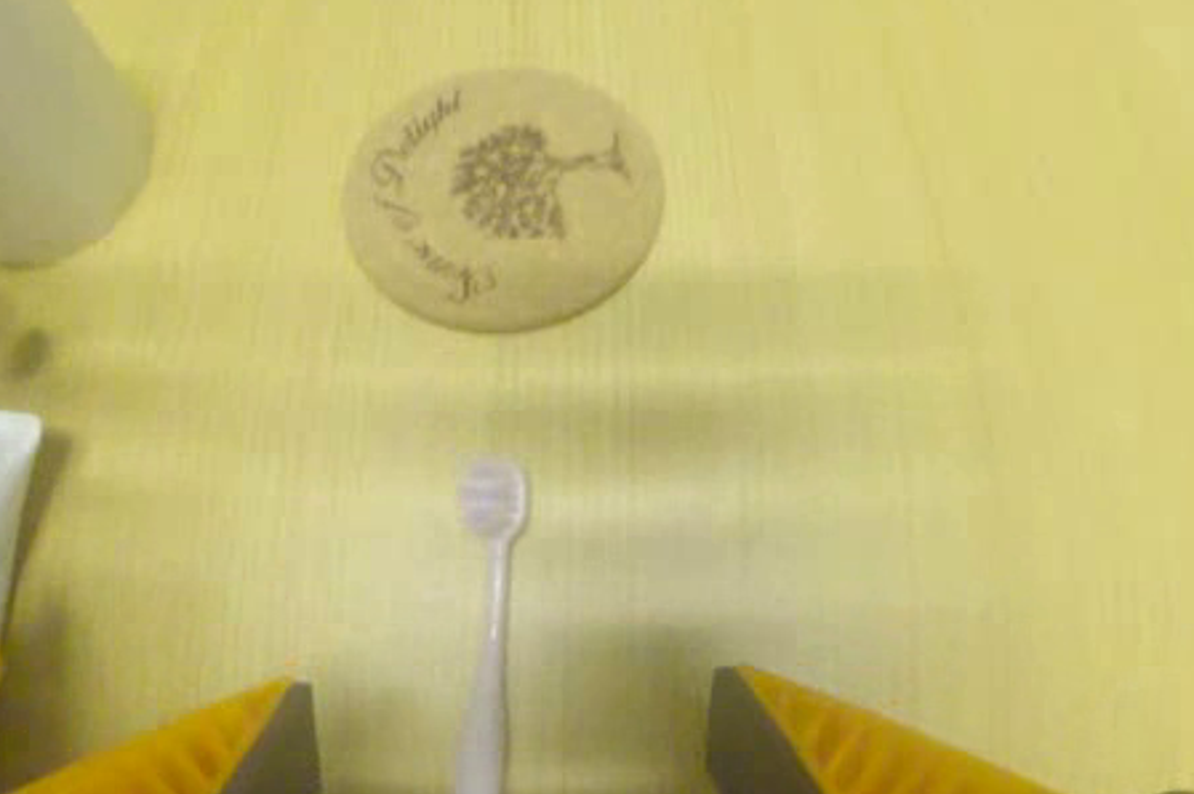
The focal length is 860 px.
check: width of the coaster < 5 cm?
Nope
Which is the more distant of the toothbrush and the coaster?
coaster
